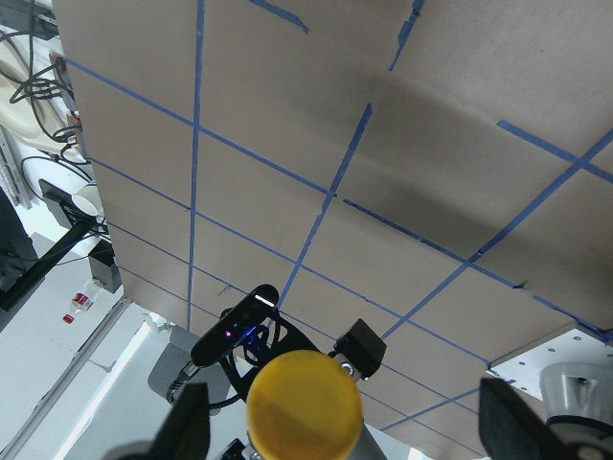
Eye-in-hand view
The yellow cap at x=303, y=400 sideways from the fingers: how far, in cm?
left: 1.4 centimeters
